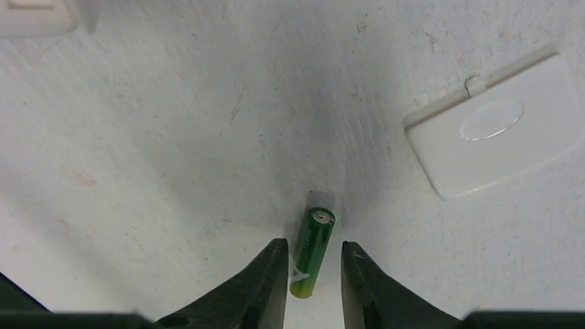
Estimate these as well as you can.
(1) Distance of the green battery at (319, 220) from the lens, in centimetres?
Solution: 14.4 cm
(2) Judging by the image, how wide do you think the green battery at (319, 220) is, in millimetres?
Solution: 10 mm
